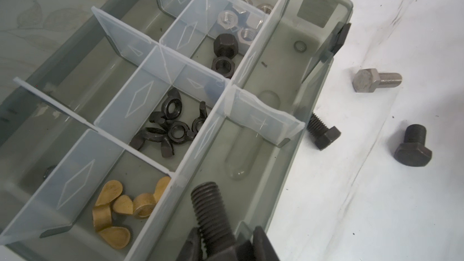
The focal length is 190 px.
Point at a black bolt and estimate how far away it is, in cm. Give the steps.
Pixel: (411, 154)
Edges: (407, 165), (425, 129)
Size in the image = √((425 - 407)² + (165 - 129)²) = 40 px
Real size ≈ 3.9 cm
Distance = focal length × real size / size in the image = 190 × 3.9 / 40 = 18.5 cm
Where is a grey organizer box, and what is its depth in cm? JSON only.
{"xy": [240, 153], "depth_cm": 18.1}
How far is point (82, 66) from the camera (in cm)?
16.6
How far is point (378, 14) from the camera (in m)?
0.26
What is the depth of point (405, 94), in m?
0.22
